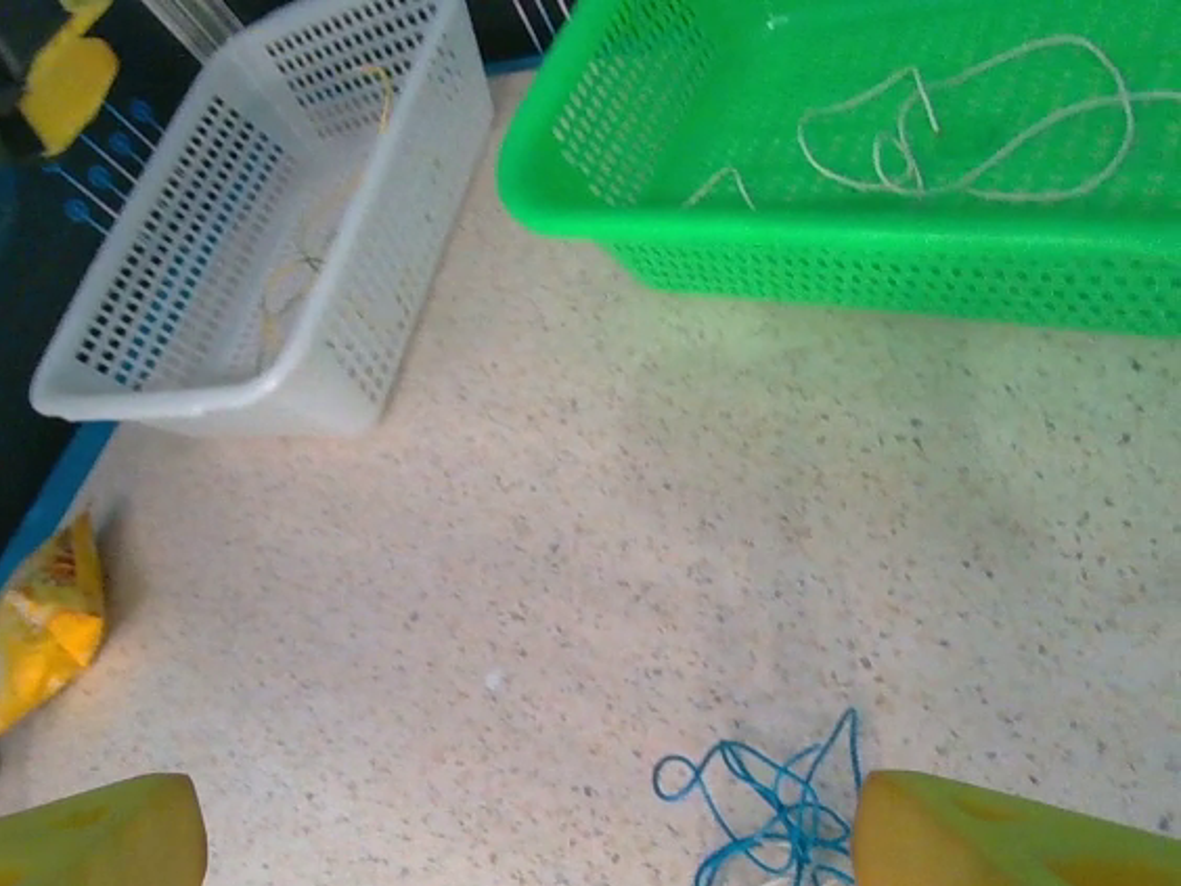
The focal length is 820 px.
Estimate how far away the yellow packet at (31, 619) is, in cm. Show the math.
True size ≈ 7.5 cm
Edges: (6, 589), (78, 674)
Size in pixels = sqrt((78 - 6)^2 + (674 - 589)^2) = 111 px
Distance from the camera = focal length * true size / size in pixels = 820 * 7.5 / 111 = 55.4 cm
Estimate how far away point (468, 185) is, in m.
0.57
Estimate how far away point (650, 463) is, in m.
0.40
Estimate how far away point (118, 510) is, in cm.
62.5
